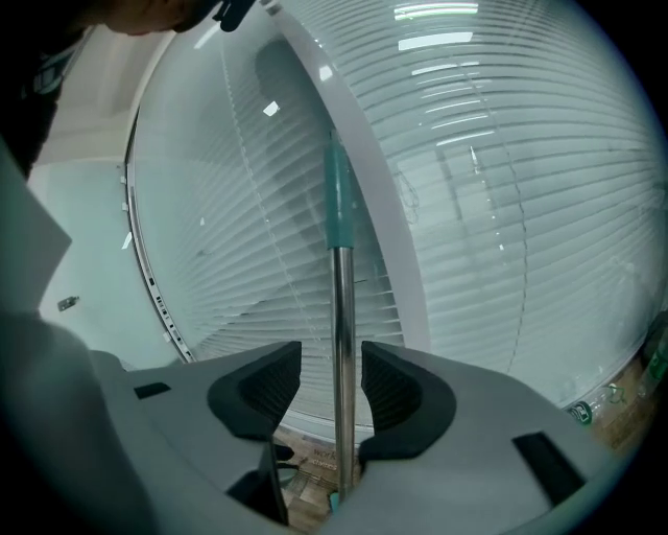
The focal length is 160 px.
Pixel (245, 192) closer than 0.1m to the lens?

No

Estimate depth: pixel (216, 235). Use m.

0.285m

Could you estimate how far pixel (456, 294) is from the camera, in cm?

16.8cm

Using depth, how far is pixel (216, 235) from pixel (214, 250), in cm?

3.6cm

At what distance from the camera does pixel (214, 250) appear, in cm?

29.8cm

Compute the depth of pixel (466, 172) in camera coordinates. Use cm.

12.3cm

